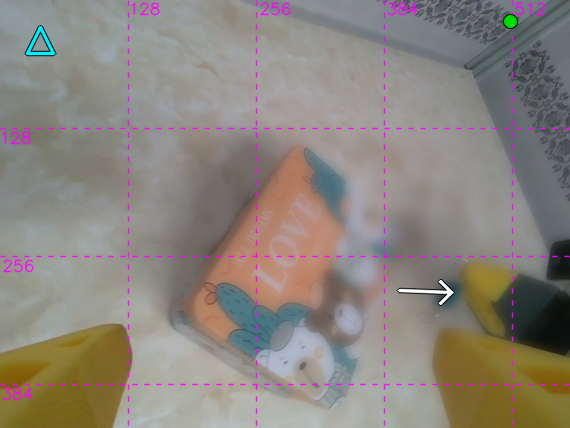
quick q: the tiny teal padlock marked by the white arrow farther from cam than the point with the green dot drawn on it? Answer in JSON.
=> {"answer": false}
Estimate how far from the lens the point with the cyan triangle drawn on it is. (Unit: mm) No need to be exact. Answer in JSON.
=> {"answer_mm": 296}
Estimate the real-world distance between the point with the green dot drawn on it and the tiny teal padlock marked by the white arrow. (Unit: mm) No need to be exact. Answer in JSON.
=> {"answer_mm": 635}
